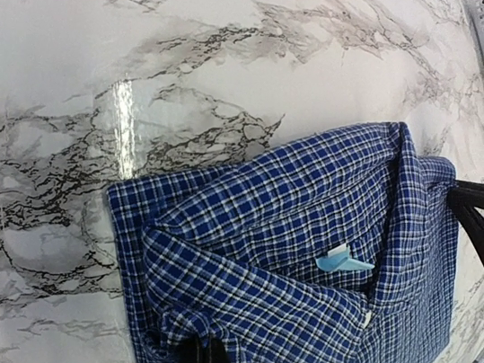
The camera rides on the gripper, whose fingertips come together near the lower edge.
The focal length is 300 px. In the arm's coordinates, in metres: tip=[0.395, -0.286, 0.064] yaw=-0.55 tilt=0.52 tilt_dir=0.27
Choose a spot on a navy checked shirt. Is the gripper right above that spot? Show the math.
Navy checked shirt: at (219, 245)
Going straight down, the gripper lands at: (165, 295)
Error right in the picture ≈ 0.017 m
Error up in the picture ≈ 0.030 m
Picture right, in the arm's axes = (cos(yaw), sin(yaw)) = (cos(-0.55), sin(-0.55)) = (0.853, -0.523)
Picture up, in the arm's axes = (-sin(yaw), cos(yaw)) = (0.523, 0.853)
Move = error right * picture right + error up * picture up = 0.017 * (0.853, -0.523) + 0.030 * (0.523, 0.853) = (0.030, 0.017) m
New position = tip + move = (0.395, -0.286) + (0.030, 0.017) = (0.425, -0.269) m
Distance to move = sqrt(0.030^2 + 0.017^2) = 0.034 m
Lined up (within 0.02 m)? 0.034 >= 0.02, so no
